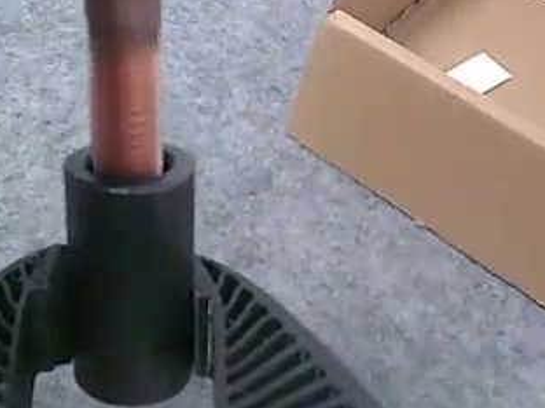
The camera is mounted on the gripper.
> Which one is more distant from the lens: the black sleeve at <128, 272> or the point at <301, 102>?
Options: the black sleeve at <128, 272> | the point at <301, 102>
the point at <301, 102>
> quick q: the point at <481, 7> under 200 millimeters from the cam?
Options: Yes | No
No
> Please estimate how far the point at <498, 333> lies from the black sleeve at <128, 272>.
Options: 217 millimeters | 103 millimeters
217 millimeters
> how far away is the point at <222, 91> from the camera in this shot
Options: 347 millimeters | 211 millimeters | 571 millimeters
347 millimeters
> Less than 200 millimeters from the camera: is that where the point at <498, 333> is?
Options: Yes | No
No
